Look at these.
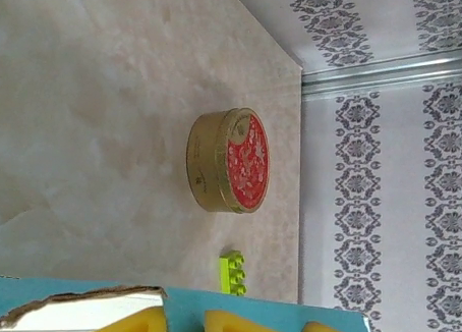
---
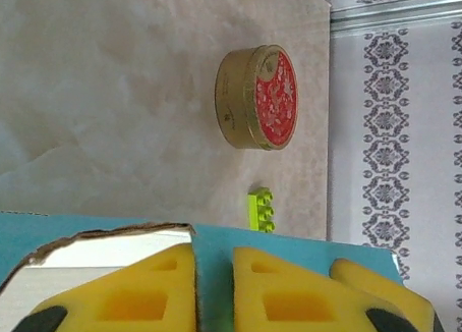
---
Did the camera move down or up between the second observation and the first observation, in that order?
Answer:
Up
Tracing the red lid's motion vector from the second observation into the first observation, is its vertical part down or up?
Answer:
Down
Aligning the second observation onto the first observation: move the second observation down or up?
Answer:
Down
